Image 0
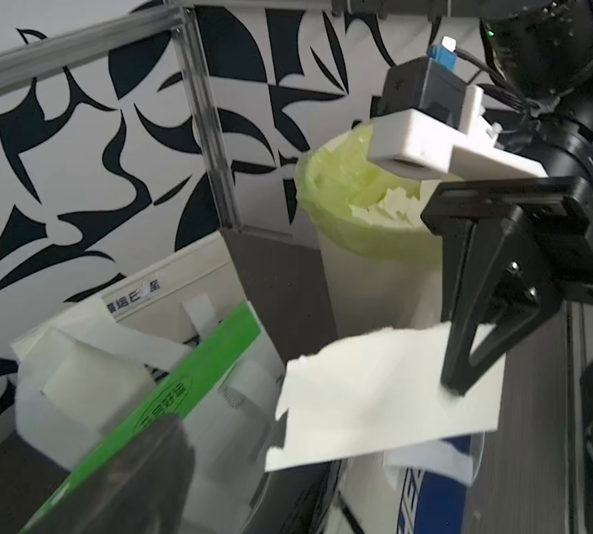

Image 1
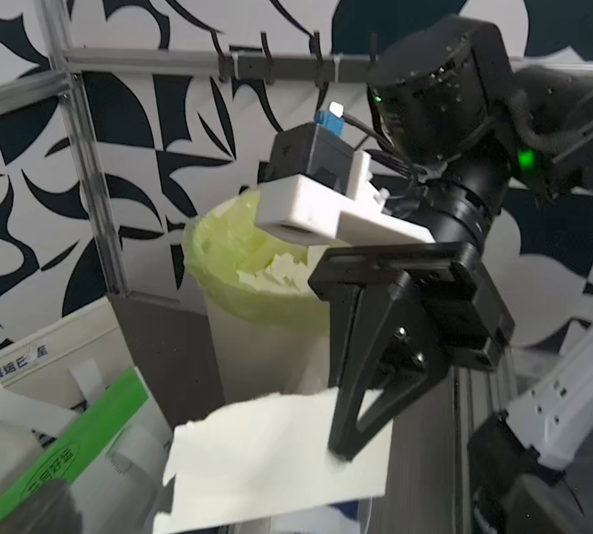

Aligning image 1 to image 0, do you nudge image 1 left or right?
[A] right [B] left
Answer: A
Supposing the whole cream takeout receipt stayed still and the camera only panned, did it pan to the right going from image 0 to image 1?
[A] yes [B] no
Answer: A
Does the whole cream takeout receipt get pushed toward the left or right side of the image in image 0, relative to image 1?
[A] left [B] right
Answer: B
